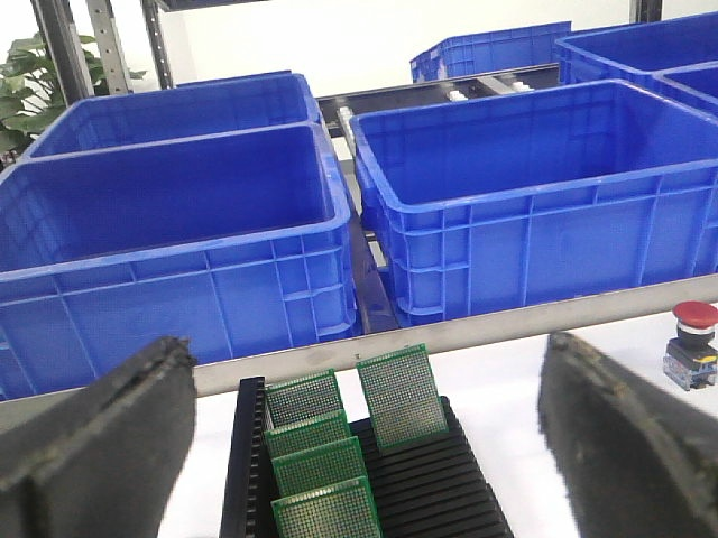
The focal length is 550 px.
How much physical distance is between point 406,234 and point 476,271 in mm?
96

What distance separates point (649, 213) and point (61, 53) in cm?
122.6

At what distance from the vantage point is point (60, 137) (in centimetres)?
89.9

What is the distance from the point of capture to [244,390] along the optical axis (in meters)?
0.45

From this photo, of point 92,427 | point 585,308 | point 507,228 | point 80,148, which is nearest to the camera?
point 92,427

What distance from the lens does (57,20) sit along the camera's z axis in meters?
1.20

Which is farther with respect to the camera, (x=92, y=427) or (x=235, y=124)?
(x=235, y=124)

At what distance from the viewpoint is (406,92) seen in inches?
57.25

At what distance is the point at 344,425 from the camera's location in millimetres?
402

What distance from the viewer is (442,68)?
1.85 m

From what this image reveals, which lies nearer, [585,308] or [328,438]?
[328,438]

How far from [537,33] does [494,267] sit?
4.634ft

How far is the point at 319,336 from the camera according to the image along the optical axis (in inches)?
23.60

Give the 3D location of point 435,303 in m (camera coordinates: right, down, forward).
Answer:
(0.084, 0.065, 0.608)

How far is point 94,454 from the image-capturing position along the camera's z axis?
0.07 meters

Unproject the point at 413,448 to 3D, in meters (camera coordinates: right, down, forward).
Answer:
(0.043, 0.165, 0.445)

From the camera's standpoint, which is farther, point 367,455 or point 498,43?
point 498,43

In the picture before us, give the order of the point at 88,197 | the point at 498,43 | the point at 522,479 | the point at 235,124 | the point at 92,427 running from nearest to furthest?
the point at 92,427, the point at 522,479, the point at 88,197, the point at 235,124, the point at 498,43

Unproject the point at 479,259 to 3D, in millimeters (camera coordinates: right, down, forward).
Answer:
(127, 16, 586)

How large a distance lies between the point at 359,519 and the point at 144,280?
1.017 ft

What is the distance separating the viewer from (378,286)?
0.68 metres

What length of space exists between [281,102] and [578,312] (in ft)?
2.25

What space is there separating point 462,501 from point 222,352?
0.30m
